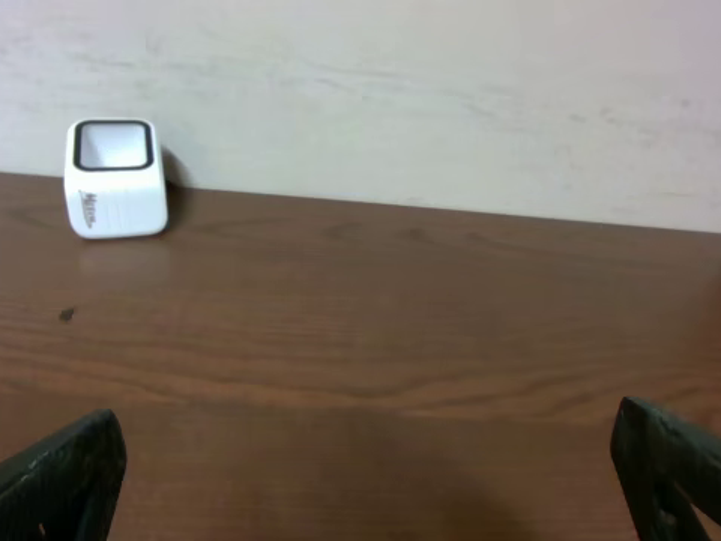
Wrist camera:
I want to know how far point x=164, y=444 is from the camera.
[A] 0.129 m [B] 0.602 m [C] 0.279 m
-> C
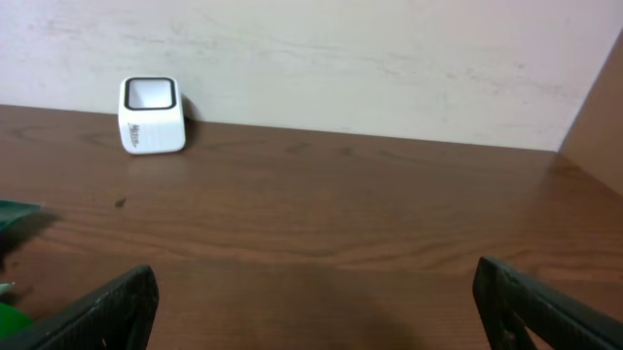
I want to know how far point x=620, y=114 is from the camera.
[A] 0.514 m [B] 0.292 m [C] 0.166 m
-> A
